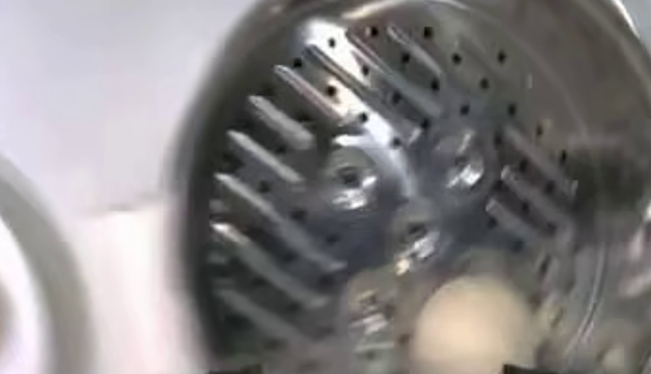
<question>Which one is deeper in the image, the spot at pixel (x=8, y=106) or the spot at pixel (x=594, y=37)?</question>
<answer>spot at pixel (x=8, y=106)</answer>
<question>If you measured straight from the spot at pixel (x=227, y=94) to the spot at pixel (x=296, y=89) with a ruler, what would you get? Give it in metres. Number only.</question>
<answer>0.046</answer>
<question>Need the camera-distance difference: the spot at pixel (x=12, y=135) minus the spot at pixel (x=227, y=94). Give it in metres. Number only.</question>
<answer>0.126</answer>
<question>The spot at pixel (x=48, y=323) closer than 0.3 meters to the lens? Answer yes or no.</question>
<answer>No.</answer>
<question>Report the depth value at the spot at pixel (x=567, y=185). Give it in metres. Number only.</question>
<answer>0.418</answer>
